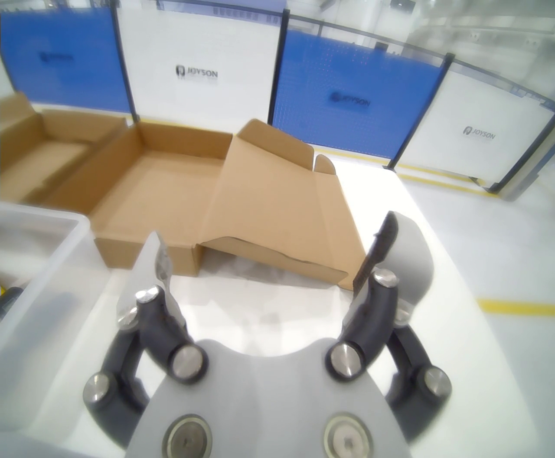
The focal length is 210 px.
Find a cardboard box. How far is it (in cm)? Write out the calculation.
Position in the image: (249, 194)
Endpoints: (63, 184), (348, 208)
Span in the image = sqrt((348 - 63)**2 + (208 - 184)**2) = 286 px
Real span ~ 49.2 cm
Depth = focal length * real span / span in the image = 210 * 49.2 / 286 = 36.1 cm
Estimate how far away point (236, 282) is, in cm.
29.2
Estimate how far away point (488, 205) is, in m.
2.372
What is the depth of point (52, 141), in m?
0.461
